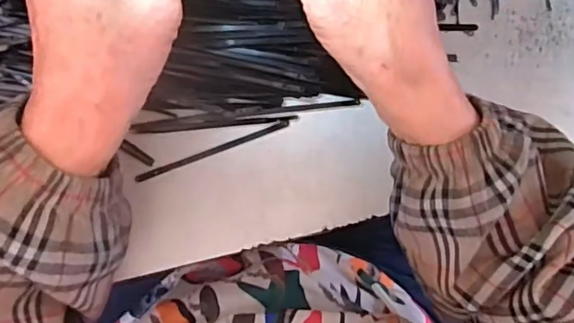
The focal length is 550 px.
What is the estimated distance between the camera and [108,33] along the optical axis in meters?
0.225

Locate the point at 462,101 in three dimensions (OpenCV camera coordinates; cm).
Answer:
(8.7, -3.0, 27.3)

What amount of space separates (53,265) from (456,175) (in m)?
0.194

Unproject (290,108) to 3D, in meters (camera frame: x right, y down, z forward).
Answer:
(0.002, -0.033, 0.348)

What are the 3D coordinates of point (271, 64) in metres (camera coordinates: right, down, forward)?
(-0.009, -0.059, 0.334)

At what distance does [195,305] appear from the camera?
1.271 feet

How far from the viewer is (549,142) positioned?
0.326 metres

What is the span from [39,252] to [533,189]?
0.804 feet

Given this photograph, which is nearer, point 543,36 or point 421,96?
point 421,96

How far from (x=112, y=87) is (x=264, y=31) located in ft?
0.407

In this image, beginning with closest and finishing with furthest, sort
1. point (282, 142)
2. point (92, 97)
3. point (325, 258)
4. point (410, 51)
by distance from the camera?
point (92, 97), point (410, 51), point (282, 142), point (325, 258)

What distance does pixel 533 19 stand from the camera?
0.369 m

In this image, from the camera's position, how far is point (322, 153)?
1.167 feet

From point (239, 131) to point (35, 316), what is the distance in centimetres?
15.3

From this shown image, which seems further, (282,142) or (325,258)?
(325,258)

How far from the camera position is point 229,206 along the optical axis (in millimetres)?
348

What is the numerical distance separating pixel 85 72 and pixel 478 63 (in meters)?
0.252

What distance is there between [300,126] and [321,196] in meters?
0.047

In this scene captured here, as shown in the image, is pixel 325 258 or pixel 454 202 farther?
pixel 325 258

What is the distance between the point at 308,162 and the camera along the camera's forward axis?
35.5 centimetres

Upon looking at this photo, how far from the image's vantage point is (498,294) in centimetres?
28.5

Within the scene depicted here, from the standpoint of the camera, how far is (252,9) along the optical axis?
0.326 metres

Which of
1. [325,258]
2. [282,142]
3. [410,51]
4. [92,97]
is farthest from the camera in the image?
[325,258]
